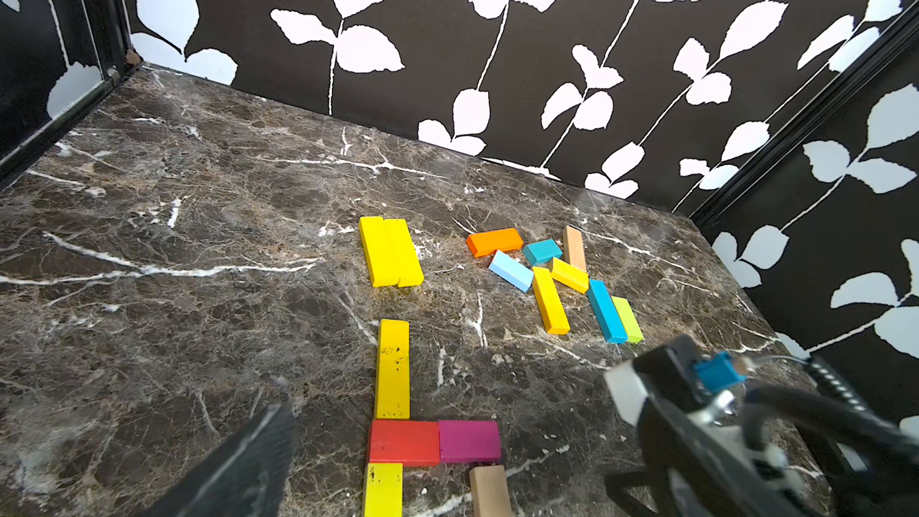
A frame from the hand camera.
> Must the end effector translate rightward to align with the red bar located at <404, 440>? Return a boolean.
false
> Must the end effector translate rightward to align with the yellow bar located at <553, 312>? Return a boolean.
true
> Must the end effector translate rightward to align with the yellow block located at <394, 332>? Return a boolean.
false
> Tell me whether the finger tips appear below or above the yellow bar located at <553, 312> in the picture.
below
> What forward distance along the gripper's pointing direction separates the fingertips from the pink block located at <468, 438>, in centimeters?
14.0
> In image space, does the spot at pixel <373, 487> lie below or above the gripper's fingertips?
below
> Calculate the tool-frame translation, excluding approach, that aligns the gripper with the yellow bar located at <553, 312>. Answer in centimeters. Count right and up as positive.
(12.2, -23.3)
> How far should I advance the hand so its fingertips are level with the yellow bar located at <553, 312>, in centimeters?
30.3
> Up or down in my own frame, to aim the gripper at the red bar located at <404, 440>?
down
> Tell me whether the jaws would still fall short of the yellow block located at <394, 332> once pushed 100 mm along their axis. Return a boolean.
true
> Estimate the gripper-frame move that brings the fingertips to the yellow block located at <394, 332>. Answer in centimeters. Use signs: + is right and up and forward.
(-6.8, -17.8, 21.2)
